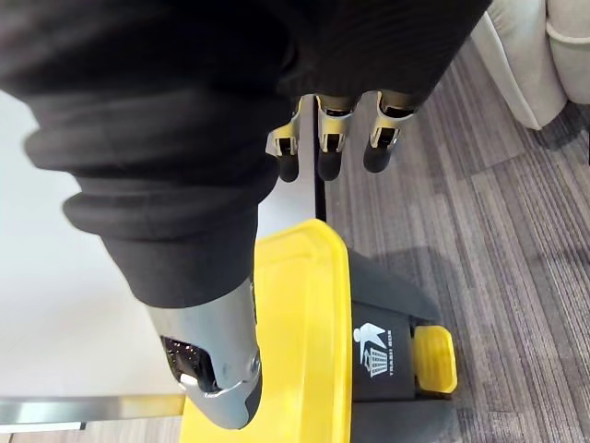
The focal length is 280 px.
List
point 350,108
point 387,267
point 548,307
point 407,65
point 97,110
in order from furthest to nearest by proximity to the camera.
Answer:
point 387,267, point 548,307, point 350,108, point 407,65, point 97,110

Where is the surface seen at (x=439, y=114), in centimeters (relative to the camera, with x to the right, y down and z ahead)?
(42.9, -33.0, 78.8)

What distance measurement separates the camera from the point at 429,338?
1.832ft

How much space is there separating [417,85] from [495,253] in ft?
2.08

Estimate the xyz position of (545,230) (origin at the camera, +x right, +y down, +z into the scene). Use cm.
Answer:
(49.1, -0.2, 52.6)

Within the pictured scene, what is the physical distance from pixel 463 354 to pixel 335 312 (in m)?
0.41

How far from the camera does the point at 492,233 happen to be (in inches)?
23.22

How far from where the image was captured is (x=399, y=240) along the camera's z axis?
749mm

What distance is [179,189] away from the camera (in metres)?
0.05

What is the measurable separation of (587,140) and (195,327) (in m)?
0.78

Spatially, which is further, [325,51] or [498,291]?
[498,291]

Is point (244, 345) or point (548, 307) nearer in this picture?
point (244, 345)

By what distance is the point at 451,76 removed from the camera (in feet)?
2.61

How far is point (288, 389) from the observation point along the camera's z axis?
1.029 ft

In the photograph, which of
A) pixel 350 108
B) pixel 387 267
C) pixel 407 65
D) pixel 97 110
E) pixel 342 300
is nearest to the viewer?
pixel 97 110

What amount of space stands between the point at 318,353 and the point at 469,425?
0.42 m

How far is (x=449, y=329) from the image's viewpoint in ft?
1.92

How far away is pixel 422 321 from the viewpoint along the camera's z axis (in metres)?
0.56

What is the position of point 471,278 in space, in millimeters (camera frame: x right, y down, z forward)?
(389, 99, 588)

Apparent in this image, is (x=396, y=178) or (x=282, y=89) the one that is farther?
(x=396, y=178)

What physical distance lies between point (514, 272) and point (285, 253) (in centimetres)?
46.7

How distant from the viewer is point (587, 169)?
1.660 feet

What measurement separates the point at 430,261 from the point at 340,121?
61.6 centimetres
